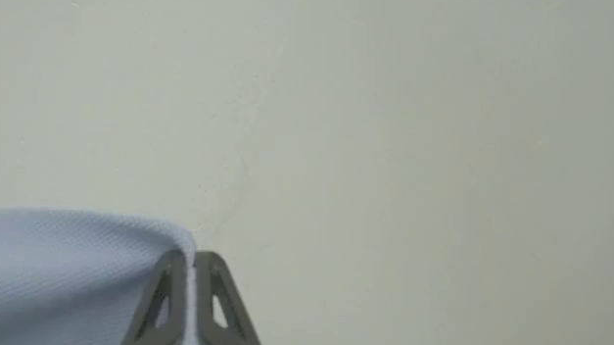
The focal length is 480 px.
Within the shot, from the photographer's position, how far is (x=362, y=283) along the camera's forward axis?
0.383 meters

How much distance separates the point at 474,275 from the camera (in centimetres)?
40.1

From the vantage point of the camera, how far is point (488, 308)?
1.308 feet

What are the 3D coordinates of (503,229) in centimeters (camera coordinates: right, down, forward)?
(15.0, 4.7, 41.2)

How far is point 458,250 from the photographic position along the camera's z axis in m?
0.401

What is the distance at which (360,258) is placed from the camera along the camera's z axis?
38.5 cm

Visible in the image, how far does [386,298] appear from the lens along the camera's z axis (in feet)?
1.268

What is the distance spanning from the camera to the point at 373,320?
1.253ft

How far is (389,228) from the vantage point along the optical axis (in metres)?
0.395

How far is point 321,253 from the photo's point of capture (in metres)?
0.375

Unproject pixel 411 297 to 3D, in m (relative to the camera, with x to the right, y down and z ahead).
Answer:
(0.081, 0.098, 0.391)

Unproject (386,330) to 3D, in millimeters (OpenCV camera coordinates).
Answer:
(62, 124, 384)
